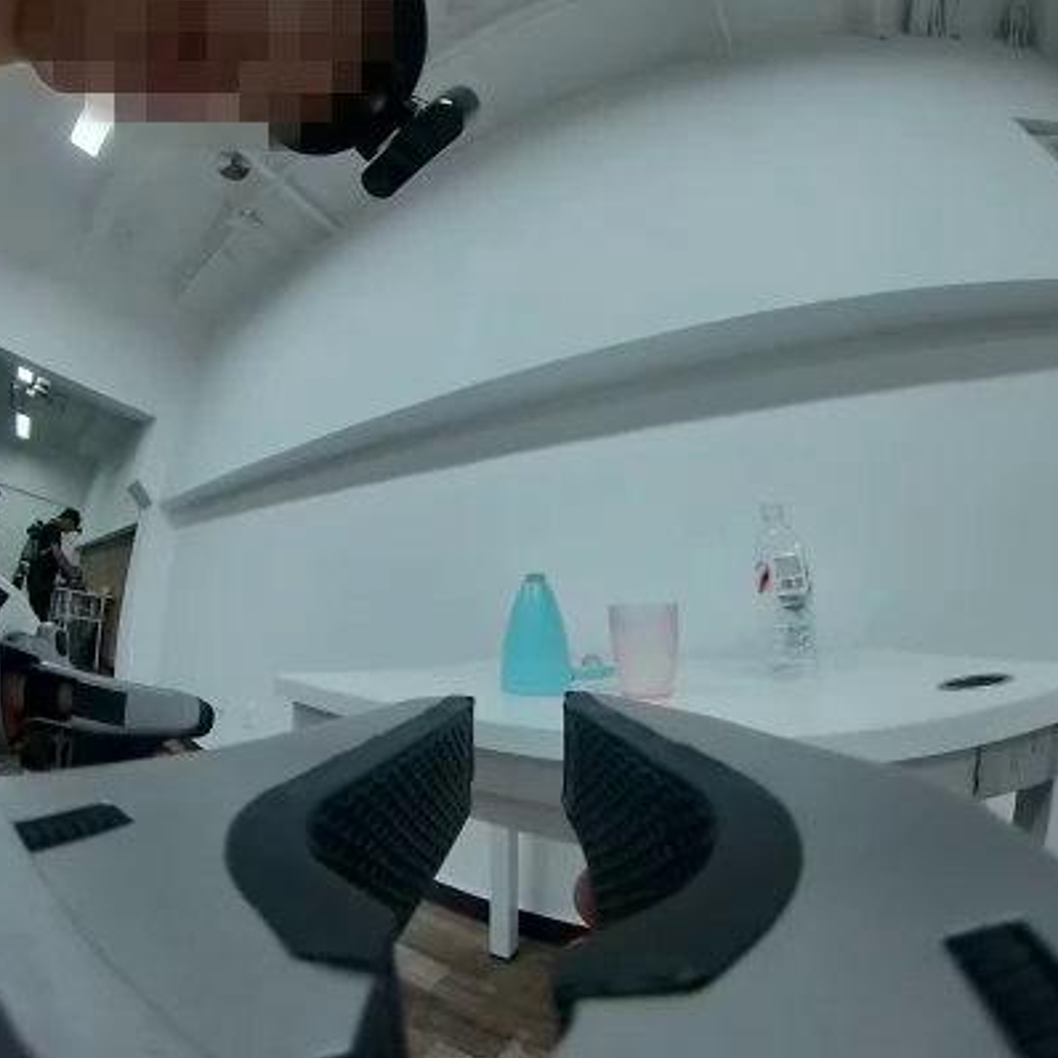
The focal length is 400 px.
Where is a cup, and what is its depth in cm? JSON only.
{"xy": [644, 649], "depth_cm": 38.3}
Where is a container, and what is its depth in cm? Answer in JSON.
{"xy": [532, 636], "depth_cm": 43.8}
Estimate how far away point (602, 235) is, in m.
1.07
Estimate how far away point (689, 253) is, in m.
0.91
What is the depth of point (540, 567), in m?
1.04
